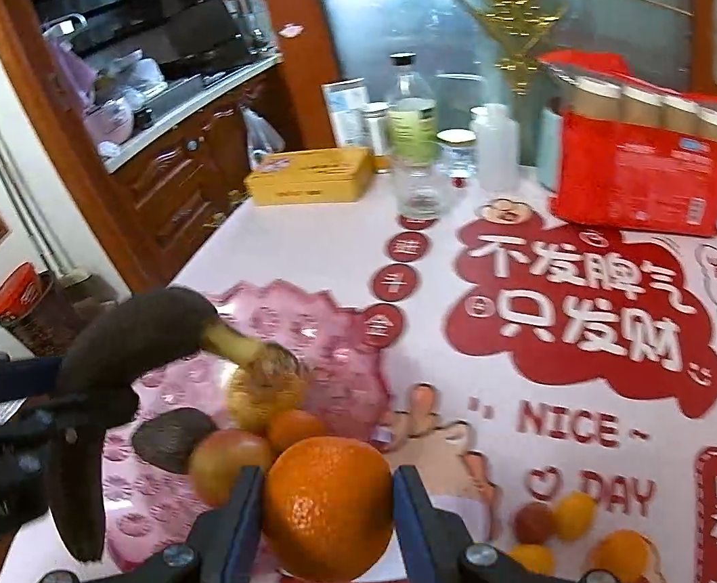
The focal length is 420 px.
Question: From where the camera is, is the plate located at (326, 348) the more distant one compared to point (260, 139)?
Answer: nope

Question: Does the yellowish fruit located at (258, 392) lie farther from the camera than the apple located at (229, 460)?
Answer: yep

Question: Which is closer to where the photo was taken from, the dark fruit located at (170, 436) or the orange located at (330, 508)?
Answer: orange

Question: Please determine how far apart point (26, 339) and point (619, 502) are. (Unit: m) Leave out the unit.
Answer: 1.487

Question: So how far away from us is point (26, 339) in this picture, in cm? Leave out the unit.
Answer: 101.3

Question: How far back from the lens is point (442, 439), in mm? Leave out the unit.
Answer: 315

